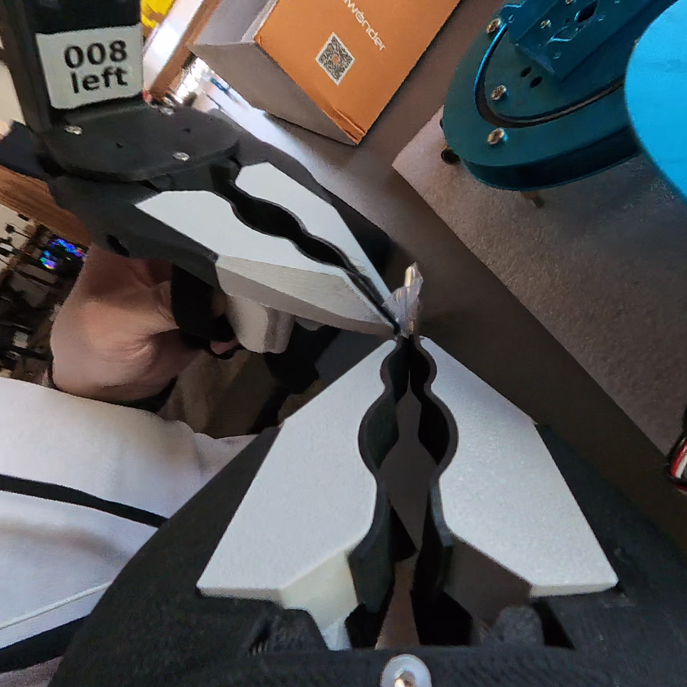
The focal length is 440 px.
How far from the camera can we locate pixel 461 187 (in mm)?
211

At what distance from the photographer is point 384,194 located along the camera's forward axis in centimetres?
27.2

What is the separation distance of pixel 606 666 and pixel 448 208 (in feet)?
0.651

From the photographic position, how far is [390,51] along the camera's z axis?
0.305 m

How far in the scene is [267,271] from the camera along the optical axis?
0.160m

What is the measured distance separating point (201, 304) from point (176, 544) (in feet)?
0.450

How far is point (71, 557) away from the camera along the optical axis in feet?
0.573

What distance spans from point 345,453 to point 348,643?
9.5 centimetres

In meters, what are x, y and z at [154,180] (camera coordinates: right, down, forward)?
(-0.069, -0.061, 0.188)

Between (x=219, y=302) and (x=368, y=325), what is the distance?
0.242 feet

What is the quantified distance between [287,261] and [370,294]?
0.101 feet

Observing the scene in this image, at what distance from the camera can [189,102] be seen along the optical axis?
3.545ft

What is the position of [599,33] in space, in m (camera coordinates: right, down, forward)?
(0.079, -0.094, 0.131)

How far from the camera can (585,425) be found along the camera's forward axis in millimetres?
120

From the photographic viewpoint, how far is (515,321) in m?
0.157

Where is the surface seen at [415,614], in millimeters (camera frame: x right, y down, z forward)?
(25, 92, 138)

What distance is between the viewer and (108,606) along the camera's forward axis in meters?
0.066
